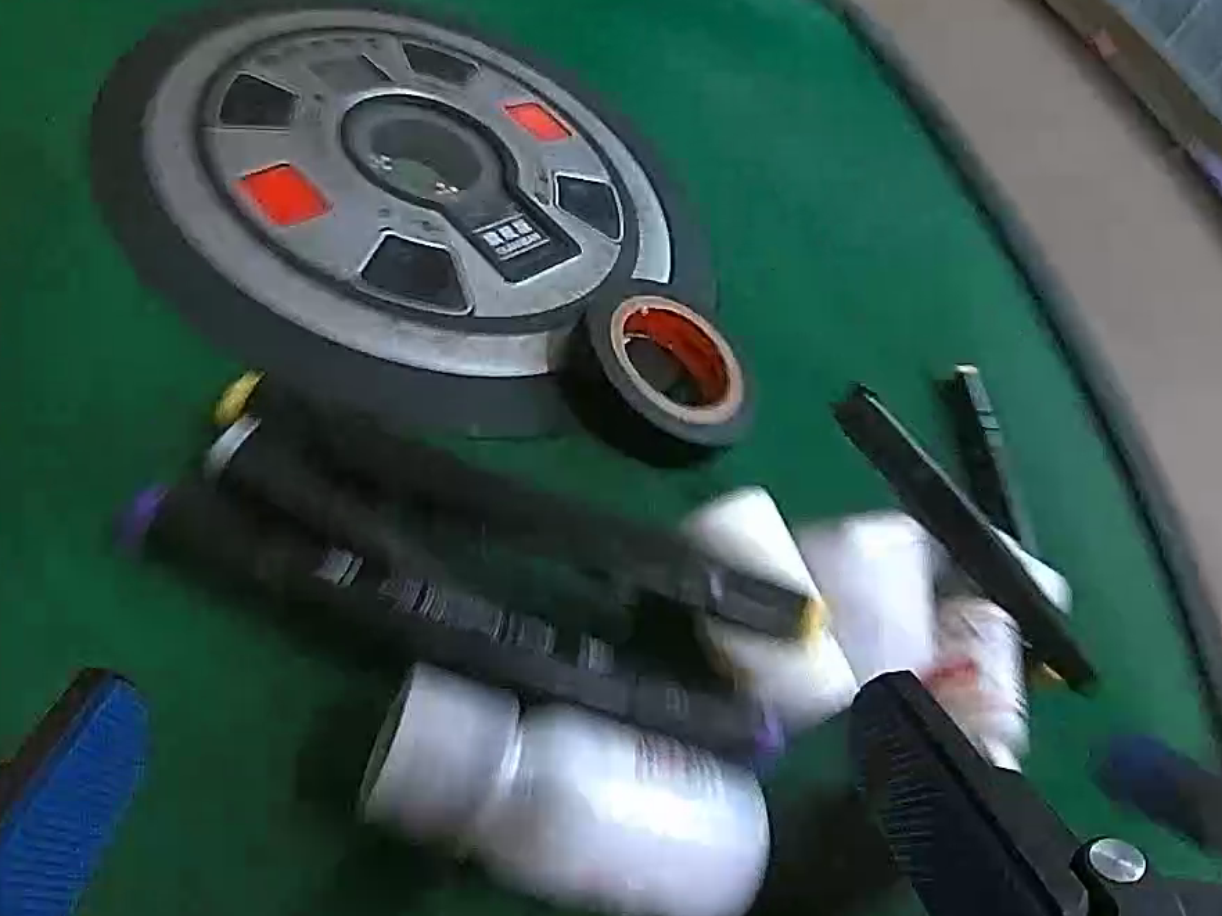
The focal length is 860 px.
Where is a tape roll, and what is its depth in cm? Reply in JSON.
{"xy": [661, 380], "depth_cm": 25.9}
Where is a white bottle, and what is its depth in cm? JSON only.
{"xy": [583, 812], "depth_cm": 14.6}
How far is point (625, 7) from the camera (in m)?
0.452
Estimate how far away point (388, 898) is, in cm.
15.4
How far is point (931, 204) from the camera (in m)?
0.473
